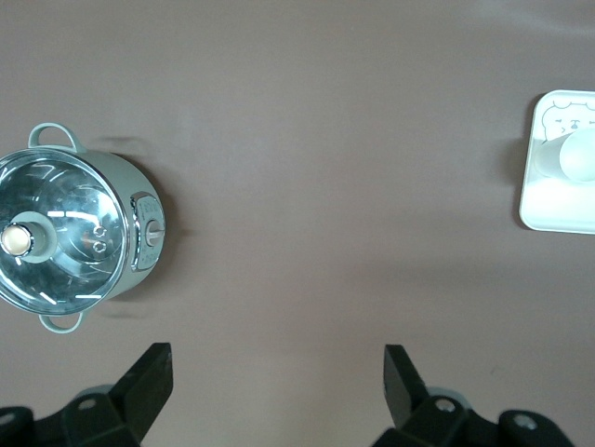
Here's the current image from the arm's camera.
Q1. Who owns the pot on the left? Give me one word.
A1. Unknown; the photo can't show that.

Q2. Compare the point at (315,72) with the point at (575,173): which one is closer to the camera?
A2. point at (575,173)

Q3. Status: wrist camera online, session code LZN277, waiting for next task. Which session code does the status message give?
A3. The session code is LZN277.

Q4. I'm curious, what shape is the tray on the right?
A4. Rectangular with rounded corners.

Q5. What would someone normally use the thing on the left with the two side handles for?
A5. Cooking food.

